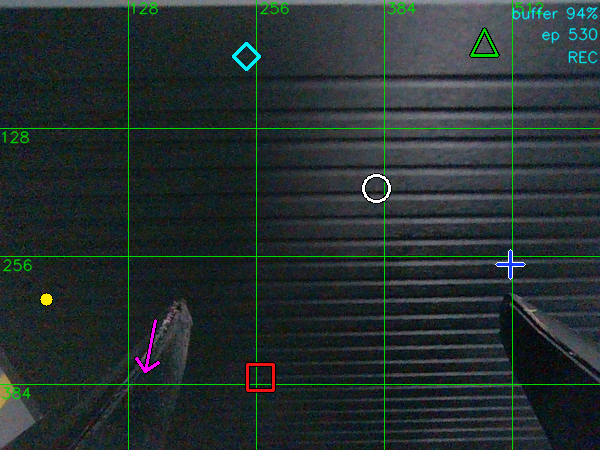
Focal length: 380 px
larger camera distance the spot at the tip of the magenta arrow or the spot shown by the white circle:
spot shown by the white circle
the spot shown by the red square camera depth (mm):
397
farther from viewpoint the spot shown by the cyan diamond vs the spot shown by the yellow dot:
spot shown by the yellow dot
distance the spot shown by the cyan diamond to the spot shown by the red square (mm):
309
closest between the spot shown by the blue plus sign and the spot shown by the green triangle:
spot shown by the green triangle
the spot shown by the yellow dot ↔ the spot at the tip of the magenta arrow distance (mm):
332
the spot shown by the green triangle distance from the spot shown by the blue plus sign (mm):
187
